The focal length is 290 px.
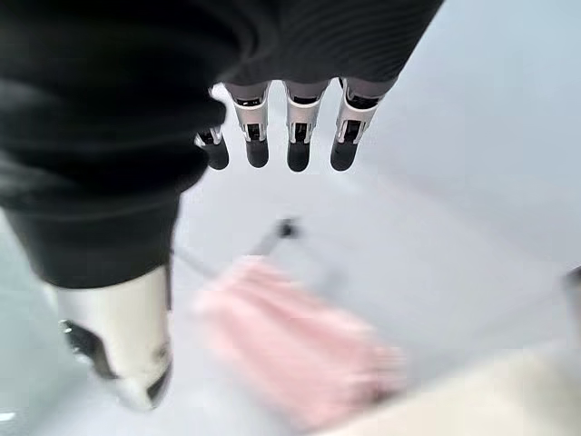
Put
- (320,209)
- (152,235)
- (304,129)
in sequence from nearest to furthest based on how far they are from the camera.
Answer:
(152,235)
(304,129)
(320,209)

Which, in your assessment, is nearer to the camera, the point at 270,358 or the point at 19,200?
the point at 19,200

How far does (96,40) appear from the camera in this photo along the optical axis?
2.50 inches

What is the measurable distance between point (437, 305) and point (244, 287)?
0.559 metres

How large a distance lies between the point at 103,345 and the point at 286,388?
0.470 m

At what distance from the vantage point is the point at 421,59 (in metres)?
0.928

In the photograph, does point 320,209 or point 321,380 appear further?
point 320,209

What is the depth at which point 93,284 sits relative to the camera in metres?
0.099

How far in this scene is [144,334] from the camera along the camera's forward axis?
12.0 centimetres

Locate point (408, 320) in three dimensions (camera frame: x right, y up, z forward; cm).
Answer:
(33.5, -22.6, 72.8)

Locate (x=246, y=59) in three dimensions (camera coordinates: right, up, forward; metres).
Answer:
(-0.009, 0.054, 0.091)

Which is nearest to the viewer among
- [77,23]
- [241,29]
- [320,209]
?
[77,23]

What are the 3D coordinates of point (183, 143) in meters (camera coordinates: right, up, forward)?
(-0.030, 0.028, 0.093)

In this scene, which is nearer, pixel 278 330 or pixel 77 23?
pixel 77 23

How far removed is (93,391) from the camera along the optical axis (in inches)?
17.91

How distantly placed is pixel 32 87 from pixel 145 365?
111 mm

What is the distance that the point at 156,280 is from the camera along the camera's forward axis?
115 mm

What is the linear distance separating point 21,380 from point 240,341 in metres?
0.341

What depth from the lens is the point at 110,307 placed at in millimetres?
104

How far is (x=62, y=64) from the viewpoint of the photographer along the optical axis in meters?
0.064

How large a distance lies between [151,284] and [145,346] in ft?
0.100

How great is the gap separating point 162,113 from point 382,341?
0.707 m

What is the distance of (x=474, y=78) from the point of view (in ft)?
2.912
